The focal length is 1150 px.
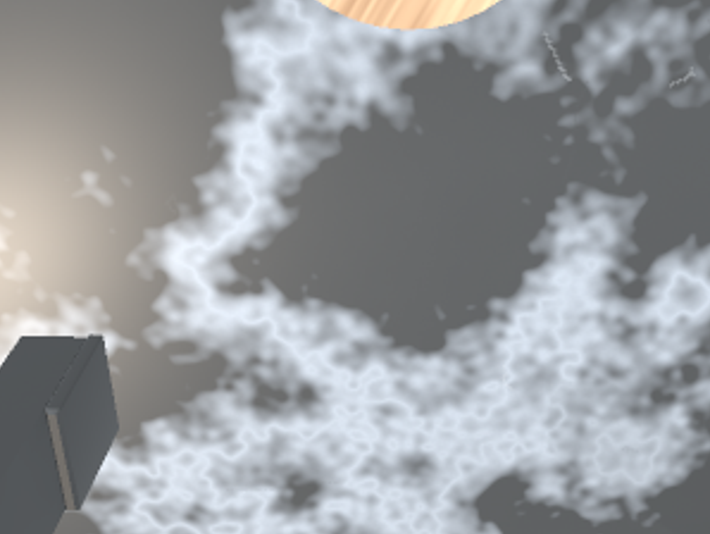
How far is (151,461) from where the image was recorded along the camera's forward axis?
281mm

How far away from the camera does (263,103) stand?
23.2 cm

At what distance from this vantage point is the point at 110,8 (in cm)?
22.4

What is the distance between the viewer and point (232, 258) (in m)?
0.251

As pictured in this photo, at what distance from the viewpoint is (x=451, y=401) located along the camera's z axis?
0.881 ft

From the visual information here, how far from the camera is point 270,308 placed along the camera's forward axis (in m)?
0.257

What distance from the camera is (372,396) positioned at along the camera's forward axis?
26.9cm

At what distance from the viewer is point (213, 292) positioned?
255mm

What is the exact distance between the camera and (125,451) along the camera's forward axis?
0.280 metres
